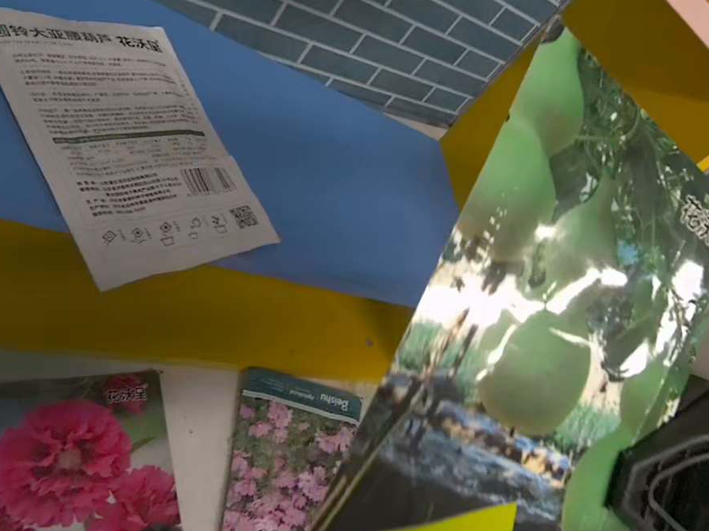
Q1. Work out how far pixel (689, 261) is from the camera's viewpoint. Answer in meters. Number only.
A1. 0.158

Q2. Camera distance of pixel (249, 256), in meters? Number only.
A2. 0.349

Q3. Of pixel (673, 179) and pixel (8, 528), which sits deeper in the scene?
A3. pixel (8, 528)

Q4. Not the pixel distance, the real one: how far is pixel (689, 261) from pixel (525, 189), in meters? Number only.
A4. 0.070

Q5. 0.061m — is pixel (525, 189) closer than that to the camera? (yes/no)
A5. no

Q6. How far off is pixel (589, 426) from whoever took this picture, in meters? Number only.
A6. 0.149

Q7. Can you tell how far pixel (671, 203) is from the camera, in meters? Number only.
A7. 0.152

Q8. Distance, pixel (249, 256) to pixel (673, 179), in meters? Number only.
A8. 0.255

